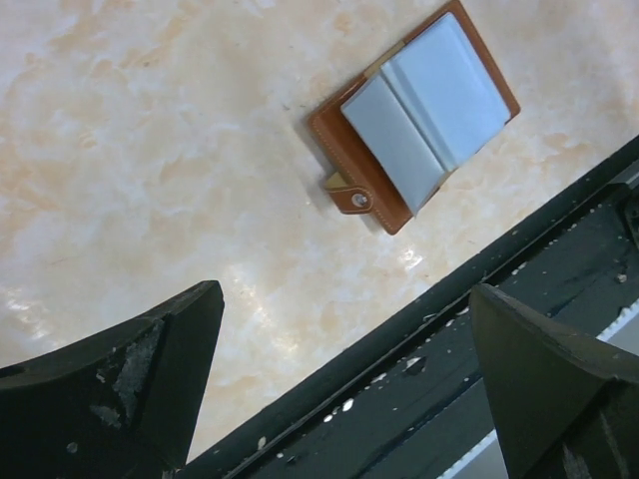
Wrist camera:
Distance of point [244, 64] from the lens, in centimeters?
Point [244, 64] sits about 28.6 cm away.

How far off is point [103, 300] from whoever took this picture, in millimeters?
Roughly 280 mm.

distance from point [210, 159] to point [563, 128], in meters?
Straight line: 0.302 m.

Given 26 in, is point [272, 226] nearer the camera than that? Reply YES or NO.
YES.

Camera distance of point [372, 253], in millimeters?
Its depth is about 331 mm.

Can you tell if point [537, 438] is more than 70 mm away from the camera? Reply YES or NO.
YES.

